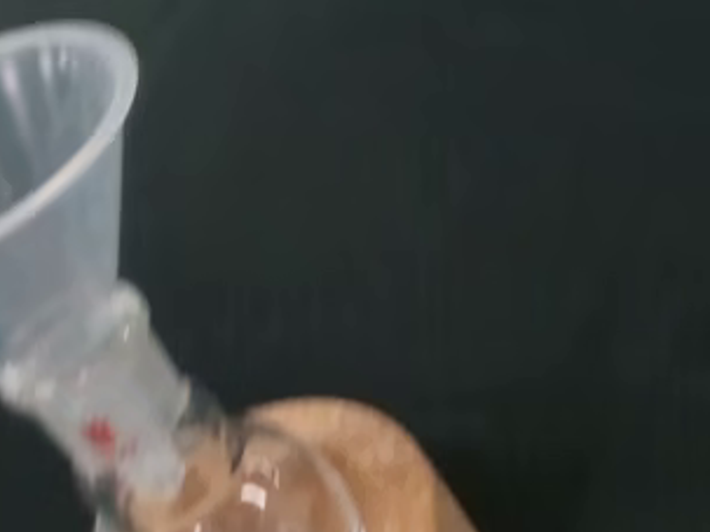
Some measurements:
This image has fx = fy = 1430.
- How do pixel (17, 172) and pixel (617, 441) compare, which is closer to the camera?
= pixel (17, 172)
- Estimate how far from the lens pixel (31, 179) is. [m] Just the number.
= 0.233
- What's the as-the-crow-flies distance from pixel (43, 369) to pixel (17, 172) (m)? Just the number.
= 0.035
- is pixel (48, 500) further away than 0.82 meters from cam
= Nope
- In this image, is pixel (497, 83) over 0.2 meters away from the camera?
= Yep
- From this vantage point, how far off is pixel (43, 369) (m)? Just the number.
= 0.220
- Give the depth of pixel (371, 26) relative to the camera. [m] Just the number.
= 0.457
